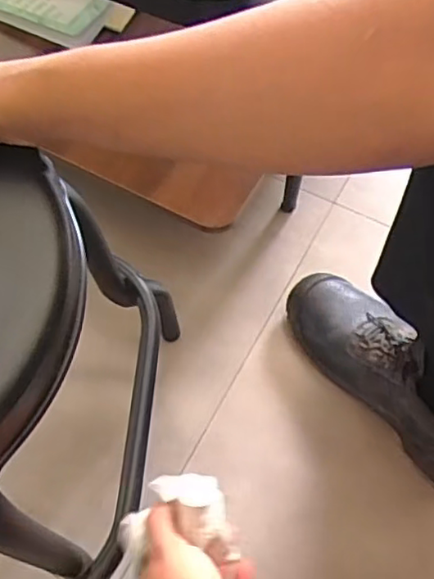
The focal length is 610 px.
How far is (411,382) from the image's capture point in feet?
2.098

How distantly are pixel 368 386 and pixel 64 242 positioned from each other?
1.469 ft

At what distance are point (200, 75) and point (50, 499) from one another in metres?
0.556

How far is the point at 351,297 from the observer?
769 mm

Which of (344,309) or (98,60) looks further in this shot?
(344,309)

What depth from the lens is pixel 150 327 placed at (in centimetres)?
59.2

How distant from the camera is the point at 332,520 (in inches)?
28.05

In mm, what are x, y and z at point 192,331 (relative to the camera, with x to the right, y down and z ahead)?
(-33, 54, 804)

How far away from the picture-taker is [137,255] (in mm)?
820

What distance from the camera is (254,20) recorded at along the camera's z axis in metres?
0.305

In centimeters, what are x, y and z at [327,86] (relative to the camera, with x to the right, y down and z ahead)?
(5.6, -10.4, 31.0)

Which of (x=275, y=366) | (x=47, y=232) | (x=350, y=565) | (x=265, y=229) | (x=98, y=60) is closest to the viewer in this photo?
(x=98, y=60)

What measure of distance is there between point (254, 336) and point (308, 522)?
0.230m

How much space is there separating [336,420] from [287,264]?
22.7cm

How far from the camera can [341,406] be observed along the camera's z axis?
0.767 m

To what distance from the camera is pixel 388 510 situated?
2.363ft

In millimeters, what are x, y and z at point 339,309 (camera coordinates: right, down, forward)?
(149, 24, 760)

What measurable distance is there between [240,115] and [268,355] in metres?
0.488

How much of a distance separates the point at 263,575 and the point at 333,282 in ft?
1.139

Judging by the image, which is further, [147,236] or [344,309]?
[147,236]

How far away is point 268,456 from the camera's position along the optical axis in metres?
0.733

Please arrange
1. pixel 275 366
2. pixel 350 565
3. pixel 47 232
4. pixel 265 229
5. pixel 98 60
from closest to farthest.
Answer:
pixel 98 60
pixel 47 232
pixel 350 565
pixel 275 366
pixel 265 229

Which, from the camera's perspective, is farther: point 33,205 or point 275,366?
point 275,366
